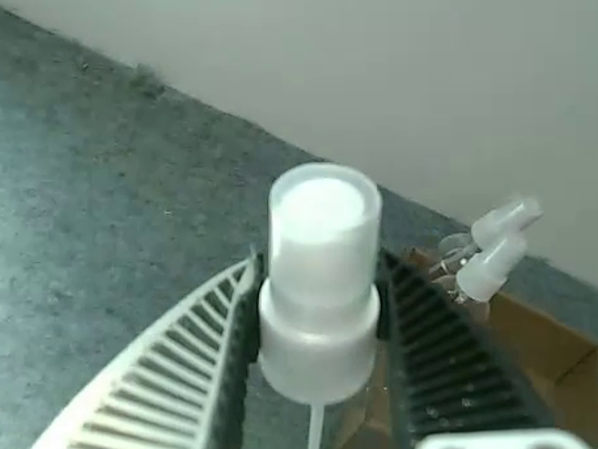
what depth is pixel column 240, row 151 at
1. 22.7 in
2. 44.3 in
1. 22.7 in
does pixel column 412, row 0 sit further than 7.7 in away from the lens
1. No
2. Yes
2. Yes
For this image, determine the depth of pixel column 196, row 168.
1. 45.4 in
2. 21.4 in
2. 21.4 in
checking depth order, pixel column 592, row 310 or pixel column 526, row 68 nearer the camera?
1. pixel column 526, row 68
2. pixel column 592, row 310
1. pixel column 526, row 68
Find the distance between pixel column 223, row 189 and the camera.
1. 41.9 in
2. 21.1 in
2. 21.1 in
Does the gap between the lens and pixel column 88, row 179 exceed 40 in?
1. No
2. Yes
1. No
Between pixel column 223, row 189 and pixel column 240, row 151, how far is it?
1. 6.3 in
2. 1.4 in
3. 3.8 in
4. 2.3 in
4. 2.3 in
